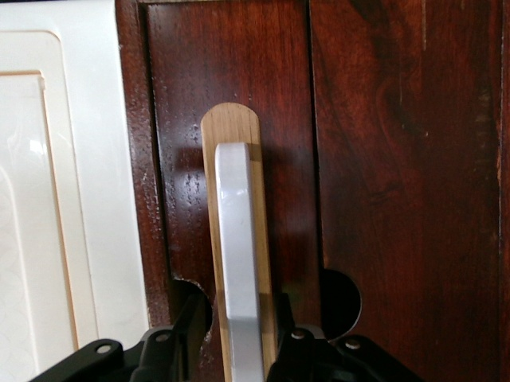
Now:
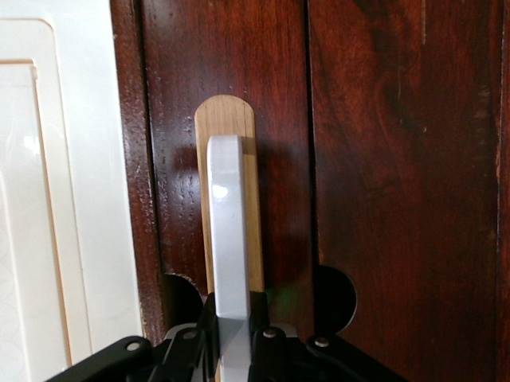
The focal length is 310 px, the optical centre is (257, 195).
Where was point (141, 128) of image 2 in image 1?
[147, 136]
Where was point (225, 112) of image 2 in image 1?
[230, 120]
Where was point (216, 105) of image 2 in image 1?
[221, 113]
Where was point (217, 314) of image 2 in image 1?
[228, 317]
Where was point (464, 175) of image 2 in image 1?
[466, 178]
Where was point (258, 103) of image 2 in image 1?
[263, 110]
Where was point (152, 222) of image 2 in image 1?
[159, 228]
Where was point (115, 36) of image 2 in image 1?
[120, 46]
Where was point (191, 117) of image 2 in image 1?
[197, 125]
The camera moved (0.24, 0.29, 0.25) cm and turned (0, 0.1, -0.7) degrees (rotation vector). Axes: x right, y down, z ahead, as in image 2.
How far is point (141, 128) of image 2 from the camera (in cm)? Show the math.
Match in image 1: (147, 136)
Lens distortion: small
Without the rotation = (147, 136) rotated by (0, -0.1, 0.7) degrees = (147, 135)
Disparity in y = 135 - 128 = 7 px, too small to triangulate
Depth by eye ≈ 15.6 cm
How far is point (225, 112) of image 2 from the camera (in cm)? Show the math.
Match in image 1: (230, 120)
Lens distortion: small
Without the rotation = (230, 120) rotated by (0, -0.1, 0.7) degrees = (230, 120)
Disparity in y = 120 - 112 = 8 px, too small to triangulate
Depth by eye ≈ 15.2 cm
